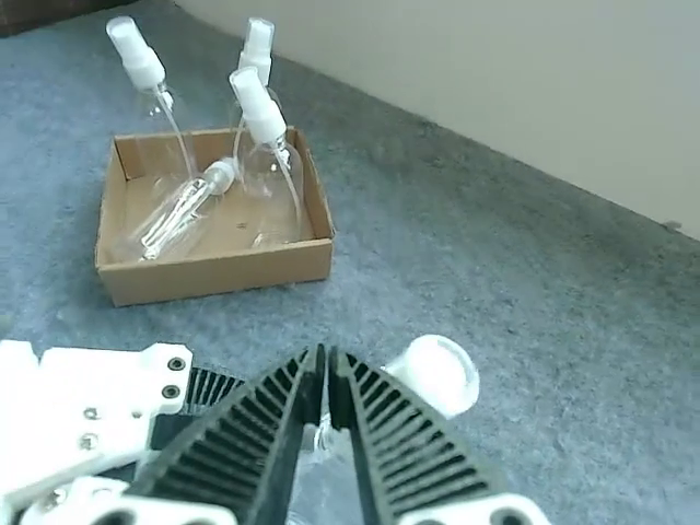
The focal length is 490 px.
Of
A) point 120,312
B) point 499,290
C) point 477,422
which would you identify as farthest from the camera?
point 499,290

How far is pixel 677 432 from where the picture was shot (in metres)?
0.32

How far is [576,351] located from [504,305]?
0.193 ft

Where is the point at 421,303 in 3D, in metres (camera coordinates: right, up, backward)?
(0.044, -0.030, -0.368)

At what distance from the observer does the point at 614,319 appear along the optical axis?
377 mm

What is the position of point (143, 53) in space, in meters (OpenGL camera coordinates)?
(-0.142, 0.136, -0.321)

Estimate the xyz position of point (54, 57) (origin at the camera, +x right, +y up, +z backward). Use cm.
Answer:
(-34.7, 23.2, -55.4)

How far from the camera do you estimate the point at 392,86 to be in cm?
54.9

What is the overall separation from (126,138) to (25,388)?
1.065 feet

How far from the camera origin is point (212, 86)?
0.55 metres

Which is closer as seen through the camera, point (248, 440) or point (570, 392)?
point (248, 440)

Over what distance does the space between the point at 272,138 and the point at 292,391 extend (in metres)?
0.23

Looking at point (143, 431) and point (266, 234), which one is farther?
point (266, 234)

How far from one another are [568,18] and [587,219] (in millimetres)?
172

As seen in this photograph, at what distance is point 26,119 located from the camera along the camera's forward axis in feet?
1.55

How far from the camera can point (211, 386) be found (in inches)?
6.69

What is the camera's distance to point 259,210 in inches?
16.33

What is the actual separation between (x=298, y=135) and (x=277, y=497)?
38.2cm

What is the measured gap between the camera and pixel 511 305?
0.38m

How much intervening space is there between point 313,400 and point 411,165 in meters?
0.39

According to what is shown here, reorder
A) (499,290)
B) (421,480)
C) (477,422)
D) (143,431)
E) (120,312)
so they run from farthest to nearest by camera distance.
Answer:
(499,290)
(120,312)
(477,422)
(143,431)
(421,480)

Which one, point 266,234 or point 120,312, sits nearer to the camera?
point 120,312

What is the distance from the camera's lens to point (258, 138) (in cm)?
30.6
